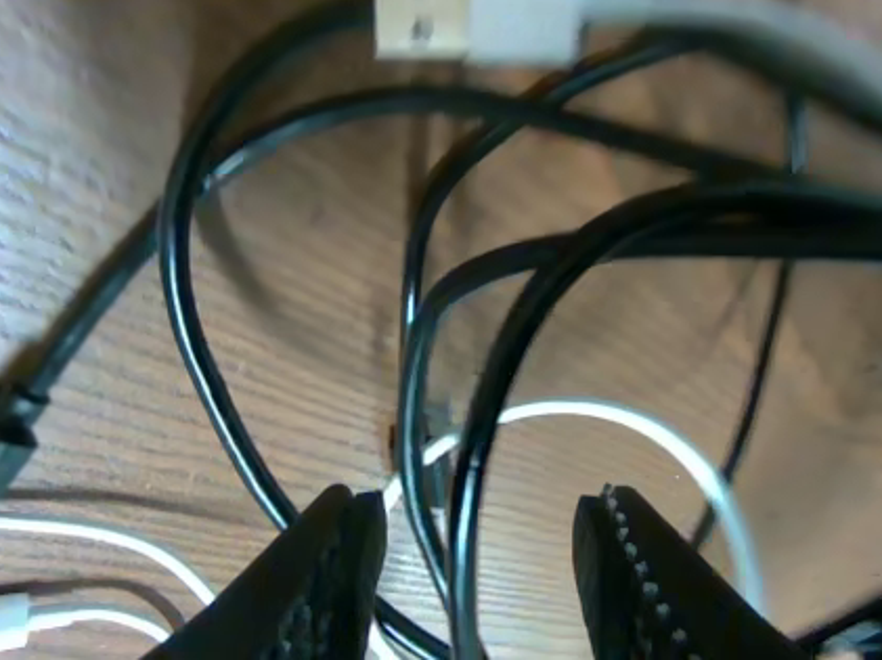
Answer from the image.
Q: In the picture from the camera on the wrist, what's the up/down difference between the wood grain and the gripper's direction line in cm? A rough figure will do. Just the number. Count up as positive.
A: 6
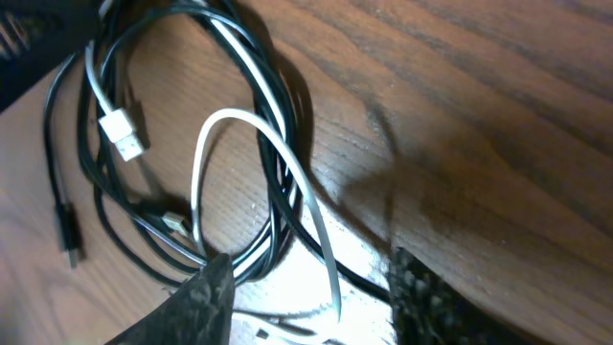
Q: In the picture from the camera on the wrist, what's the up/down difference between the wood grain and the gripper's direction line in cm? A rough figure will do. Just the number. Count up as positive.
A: 5
